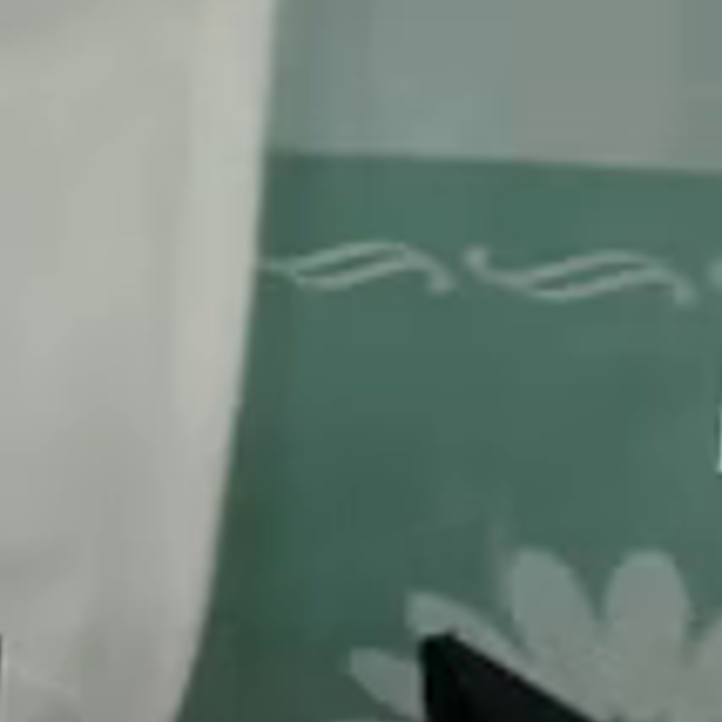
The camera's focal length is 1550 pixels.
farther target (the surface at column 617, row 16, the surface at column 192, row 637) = the surface at column 192, row 637
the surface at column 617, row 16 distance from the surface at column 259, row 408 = 0.09 m
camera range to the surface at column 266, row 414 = 0.28 m
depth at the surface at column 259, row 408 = 0.28 m
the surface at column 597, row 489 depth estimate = 0.28 m
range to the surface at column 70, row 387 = 0.28 m
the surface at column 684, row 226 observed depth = 0.24 m
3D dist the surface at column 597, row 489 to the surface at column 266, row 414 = 0.06 m
